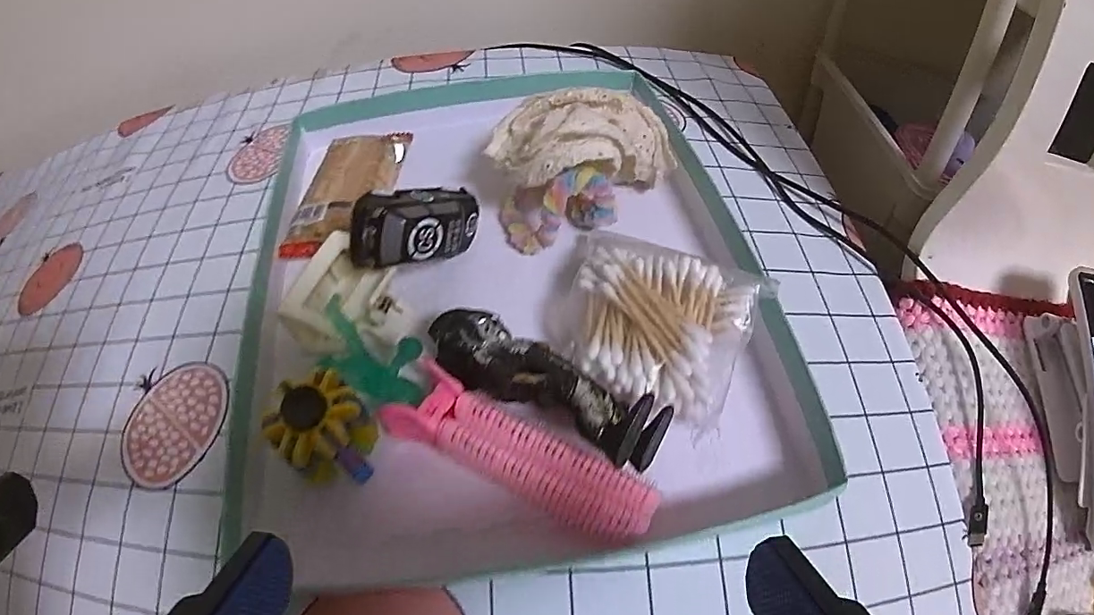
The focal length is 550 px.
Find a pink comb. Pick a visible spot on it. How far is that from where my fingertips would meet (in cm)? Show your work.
Where the fingertips would meet: at (516, 525), depth ≈ 12.9 cm
Pink comb: at (561, 478), depth ≈ 18.8 cm
Ahead = object depth - fingertip depth = 18.8 - 12.9 = 5.9 cm
Right of the fingertips ≈ 1.6 cm
Down from the fingertips ≈ 0.0 cm
Total distance = √(ahead² + right² + down²) = √(5.9² + 1.6² + 0.0²) = 6.1 cm
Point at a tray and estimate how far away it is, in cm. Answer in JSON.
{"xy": [427, 518], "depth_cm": 20.6}
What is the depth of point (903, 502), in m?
0.197
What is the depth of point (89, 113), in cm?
42.9
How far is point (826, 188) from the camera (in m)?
0.303
